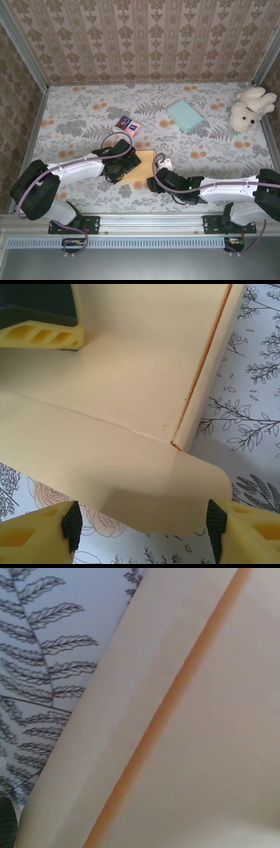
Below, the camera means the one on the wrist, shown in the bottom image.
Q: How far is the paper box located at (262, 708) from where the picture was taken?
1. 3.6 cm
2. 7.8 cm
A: 2
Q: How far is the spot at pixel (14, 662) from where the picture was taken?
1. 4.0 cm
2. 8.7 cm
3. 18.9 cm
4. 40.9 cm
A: 2
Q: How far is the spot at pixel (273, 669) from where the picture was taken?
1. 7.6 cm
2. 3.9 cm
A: 1
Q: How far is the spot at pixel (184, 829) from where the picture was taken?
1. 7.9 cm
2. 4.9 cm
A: 1
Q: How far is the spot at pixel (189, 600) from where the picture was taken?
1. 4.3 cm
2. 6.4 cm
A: 2
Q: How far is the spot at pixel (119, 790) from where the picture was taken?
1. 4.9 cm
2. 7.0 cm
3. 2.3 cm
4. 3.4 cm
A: 2
